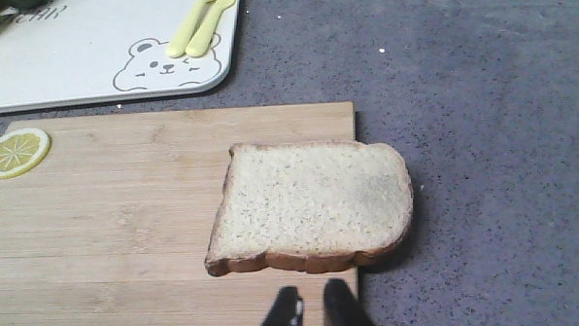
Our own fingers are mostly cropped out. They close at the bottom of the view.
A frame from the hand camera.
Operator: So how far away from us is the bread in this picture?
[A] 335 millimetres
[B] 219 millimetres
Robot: A
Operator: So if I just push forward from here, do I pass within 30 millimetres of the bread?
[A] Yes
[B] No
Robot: B
